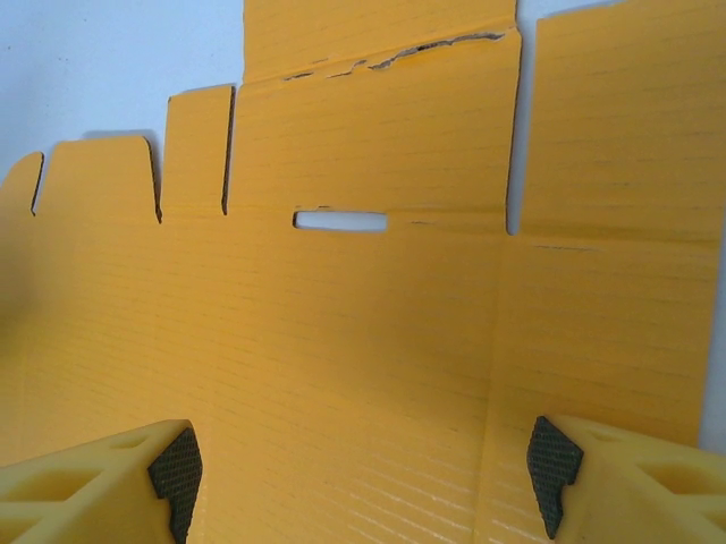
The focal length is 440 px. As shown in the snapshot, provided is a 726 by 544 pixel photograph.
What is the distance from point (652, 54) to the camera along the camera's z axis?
0.289ft

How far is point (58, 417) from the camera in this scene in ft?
0.782

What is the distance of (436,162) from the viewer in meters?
0.115

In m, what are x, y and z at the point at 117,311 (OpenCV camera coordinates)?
(-0.117, 0.019, 0.207)

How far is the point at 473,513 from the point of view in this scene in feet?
0.347

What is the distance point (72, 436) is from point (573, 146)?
264mm

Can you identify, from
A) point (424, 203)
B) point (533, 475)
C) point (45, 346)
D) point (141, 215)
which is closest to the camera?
point (533, 475)

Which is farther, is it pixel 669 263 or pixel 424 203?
pixel 424 203

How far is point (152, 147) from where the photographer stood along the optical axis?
192mm

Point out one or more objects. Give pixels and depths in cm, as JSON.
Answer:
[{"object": "card", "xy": [374, 340], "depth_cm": 12.4}]

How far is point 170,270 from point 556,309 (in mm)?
150

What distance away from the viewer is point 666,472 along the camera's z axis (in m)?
0.073

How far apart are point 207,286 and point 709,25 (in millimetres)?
161

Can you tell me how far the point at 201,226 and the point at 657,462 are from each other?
15.8 cm

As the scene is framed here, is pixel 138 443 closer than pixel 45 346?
Yes

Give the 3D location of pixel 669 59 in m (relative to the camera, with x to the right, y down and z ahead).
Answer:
(0.060, -0.042, 0.086)

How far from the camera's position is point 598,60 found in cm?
9.4

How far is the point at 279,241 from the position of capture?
148 millimetres
